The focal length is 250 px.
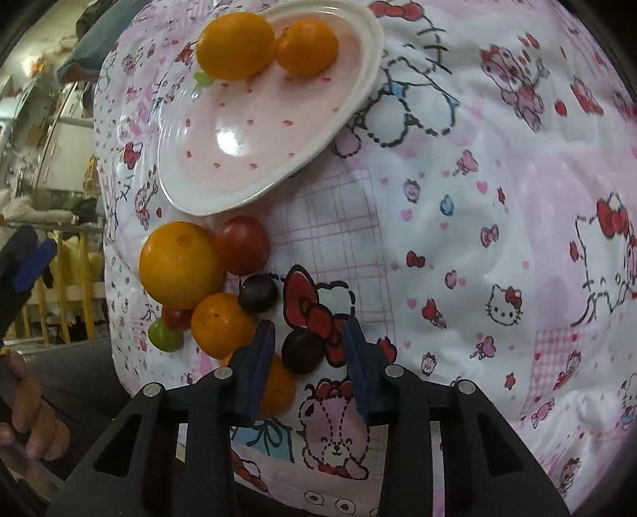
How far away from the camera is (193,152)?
6.96 inches

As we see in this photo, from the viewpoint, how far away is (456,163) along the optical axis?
0.085m

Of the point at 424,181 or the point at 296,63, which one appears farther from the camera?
the point at 296,63

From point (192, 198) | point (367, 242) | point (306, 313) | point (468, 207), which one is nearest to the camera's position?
point (468, 207)

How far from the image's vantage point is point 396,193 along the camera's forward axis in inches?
3.94

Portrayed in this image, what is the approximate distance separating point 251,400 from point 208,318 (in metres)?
0.078

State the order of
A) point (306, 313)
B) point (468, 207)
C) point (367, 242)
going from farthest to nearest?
point (306, 313) > point (367, 242) > point (468, 207)

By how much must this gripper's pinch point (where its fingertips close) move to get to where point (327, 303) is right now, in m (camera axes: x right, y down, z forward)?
(0.008, -0.017, -0.006)

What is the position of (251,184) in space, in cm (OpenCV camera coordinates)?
(-3.2, -4.5, 13.1)

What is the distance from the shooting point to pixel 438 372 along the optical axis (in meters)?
0.092

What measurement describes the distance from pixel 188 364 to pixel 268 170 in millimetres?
168

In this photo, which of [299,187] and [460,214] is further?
[299,187]

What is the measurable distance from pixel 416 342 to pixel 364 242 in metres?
0.053

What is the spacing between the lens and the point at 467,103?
0.082 meters

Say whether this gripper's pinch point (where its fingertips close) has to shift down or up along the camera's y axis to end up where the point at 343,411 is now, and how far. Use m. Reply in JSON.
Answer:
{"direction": "down", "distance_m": 0.040}

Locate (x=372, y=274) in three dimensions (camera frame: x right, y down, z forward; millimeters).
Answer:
(29, 4, 109)

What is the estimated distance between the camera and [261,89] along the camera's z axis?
15.2 cm

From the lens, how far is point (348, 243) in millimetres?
114

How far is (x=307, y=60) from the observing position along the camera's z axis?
11.3cm

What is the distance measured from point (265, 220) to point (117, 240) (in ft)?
0.700

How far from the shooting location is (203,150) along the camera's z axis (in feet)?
0.573

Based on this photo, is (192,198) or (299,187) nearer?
(299,187)

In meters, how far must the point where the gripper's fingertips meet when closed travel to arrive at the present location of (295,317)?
0.012

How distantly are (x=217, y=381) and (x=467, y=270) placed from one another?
102 millimetres

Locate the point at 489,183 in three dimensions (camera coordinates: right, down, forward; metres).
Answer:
(0.076, -0.034, 0.078)

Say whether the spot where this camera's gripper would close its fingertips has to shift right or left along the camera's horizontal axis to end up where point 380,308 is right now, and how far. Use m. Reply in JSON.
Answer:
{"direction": "right", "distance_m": 0.032}

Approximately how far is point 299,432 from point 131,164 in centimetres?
32.8
